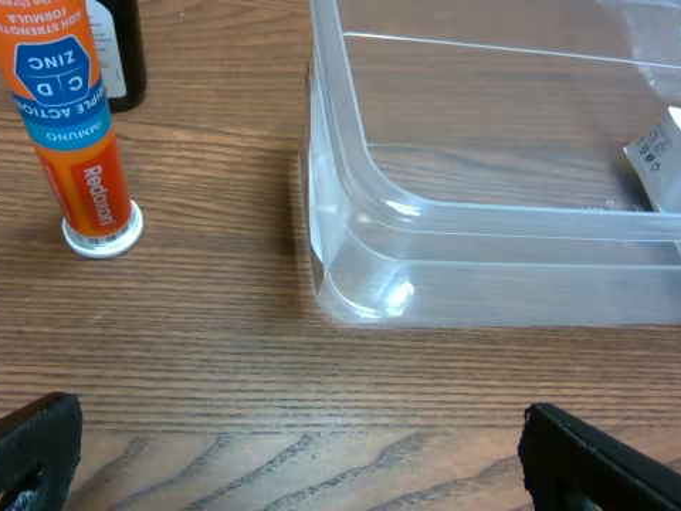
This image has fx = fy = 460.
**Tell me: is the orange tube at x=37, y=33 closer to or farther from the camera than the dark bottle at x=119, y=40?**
closer

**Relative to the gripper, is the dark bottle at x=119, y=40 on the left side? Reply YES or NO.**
YES

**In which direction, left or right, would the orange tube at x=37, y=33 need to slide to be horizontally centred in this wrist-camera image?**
right

